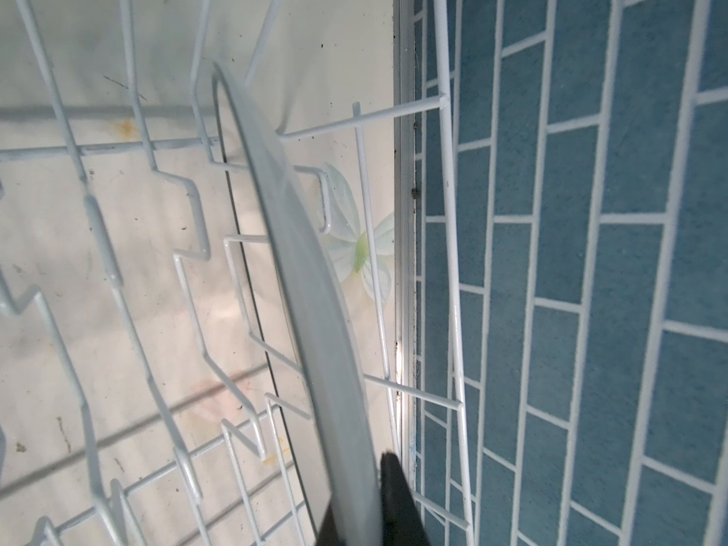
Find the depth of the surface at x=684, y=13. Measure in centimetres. 19.4 cm
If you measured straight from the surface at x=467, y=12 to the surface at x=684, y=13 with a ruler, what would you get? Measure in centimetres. 15.8 cm
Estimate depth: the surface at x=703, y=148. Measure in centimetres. 19.1 cm
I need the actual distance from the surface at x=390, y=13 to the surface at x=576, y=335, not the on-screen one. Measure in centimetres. 27.4 cm
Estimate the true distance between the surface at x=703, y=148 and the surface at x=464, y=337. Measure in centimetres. 21.6 cm
